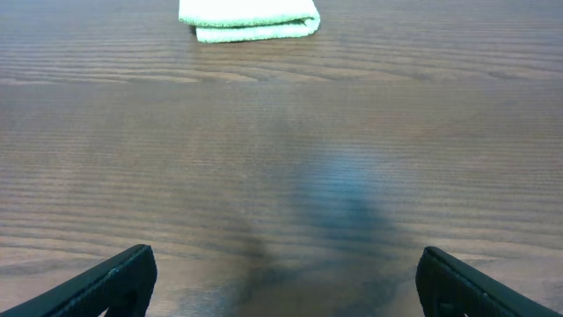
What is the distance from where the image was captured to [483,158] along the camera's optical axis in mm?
235

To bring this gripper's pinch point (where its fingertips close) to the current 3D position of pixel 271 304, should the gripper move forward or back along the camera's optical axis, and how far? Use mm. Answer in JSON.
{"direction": "forward", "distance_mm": 83}

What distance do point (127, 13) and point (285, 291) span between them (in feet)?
1.313

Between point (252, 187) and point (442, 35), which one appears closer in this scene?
point (252, 187)

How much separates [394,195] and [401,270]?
56mm

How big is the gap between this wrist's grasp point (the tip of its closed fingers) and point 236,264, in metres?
0.108

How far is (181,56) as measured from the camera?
32.2cm

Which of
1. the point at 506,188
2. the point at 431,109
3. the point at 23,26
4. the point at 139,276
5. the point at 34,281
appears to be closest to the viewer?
the point at 139,276

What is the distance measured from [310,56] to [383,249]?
8.53 inches

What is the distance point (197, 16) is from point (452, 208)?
1.003ft

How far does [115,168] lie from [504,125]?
342mm

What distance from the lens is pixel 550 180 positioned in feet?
0.730

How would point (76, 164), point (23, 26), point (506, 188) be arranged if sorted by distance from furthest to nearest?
point (23, 26)
point (76, 164)
point (506, 188)

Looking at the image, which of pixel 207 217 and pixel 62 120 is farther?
pixel 62 120

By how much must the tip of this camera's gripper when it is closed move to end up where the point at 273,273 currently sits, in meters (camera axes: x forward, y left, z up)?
(0.093, 0.006, -0.042)

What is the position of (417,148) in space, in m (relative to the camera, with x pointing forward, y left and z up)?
(0.242, -0.114, 0.009)

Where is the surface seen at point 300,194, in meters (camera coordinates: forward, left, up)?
(0.220, -0.013, -0.027)

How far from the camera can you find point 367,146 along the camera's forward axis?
245mm

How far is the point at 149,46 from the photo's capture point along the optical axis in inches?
13.19

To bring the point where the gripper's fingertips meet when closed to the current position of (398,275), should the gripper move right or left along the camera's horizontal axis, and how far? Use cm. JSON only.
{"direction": "right", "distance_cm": 7.6}

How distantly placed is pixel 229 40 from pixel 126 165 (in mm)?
184

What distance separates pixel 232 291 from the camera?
0.182 m

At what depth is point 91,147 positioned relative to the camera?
25.1 centimetres

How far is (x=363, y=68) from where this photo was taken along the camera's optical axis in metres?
0.303

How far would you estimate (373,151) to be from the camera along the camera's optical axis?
0.241m

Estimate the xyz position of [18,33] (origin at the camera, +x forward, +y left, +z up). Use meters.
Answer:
(0.356, 0.334, 0.157)

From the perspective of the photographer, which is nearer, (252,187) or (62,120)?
(252,187)
